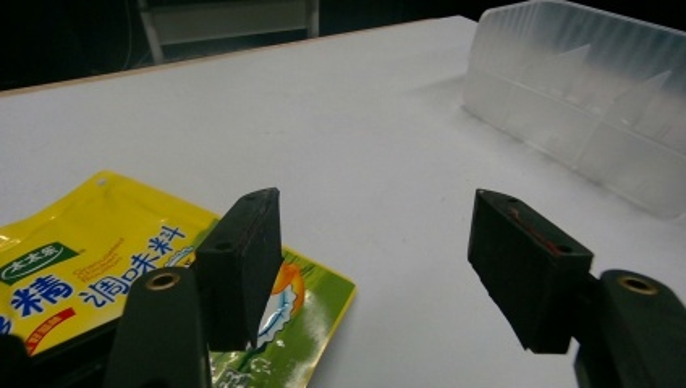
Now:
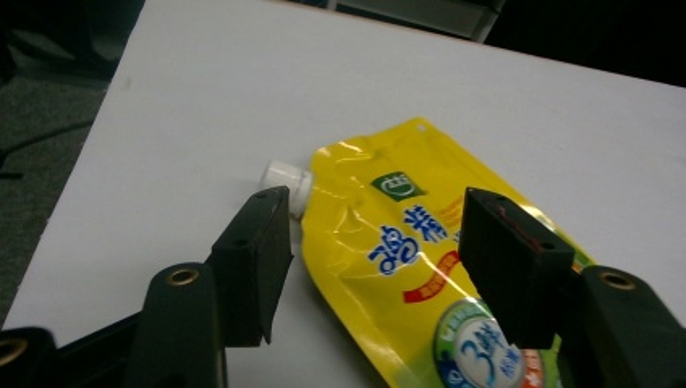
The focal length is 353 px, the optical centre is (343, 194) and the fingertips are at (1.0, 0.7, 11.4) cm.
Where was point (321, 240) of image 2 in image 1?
out of view
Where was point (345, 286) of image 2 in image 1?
out of view
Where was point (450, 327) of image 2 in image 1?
out of view
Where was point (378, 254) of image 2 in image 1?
out of view
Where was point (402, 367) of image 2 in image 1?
out of view
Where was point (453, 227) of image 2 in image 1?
[96, 277]
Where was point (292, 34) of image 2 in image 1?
out of view
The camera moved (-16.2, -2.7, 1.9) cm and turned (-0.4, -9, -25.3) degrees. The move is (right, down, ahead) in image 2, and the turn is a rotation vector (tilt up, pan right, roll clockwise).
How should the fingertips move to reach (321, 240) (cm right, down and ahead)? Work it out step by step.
In image 1: out of view, so can't triangulate
Estimated depth ≈ 15.6 cm
Right of the camera = (x - centre x) × depth / focal length = (321 - 343) × 15.6 / 353 = -1.0 cm
Down from the camera = (y - centre y) × depth / focal length = (240 - 194) × 15.6 / 353 = 2.0 cm
Offset = (right, down, depth) - fingertips = (-1.0, 2.0, 15.6) - (1.0, 0.7, 11.4) = (-2.0, 1.3, 4.2) cm
Would the fingertips close on that exact spot? no
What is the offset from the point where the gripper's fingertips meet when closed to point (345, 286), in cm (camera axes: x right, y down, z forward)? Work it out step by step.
In image 1: out of view, so can't triangulate
Estimated depth ≈ 14.5 cm
Right of the camera = (x - centre x) × depth / focal length = (345 - 343) × 14.5 / 353 = 0.1 cm
Down from the camera = (y - centre y) × depth / focal length = (286 - 194) × 14.5 / 353 = 3.8 cm
Offset = (right, down, depth) - fingertips = (0.1, 3.8, 14.5) - (1.0, 0.7, 11.4) = (-0.9, 3.1, 3.1) cm
Would the fingertips close on that exact spot? no
